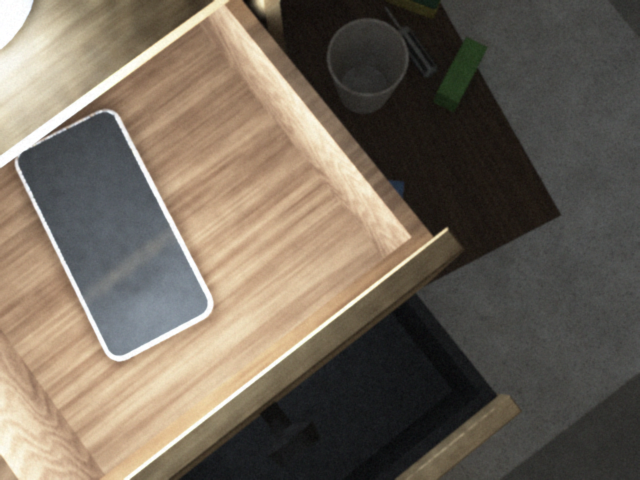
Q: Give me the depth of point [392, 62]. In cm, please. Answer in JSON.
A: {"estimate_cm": 100}
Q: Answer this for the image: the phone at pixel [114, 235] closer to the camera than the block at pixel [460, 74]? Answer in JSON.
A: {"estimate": true}
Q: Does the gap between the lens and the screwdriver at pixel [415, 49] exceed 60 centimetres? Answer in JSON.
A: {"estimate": true}
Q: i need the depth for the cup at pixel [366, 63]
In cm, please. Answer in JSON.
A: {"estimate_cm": 104}
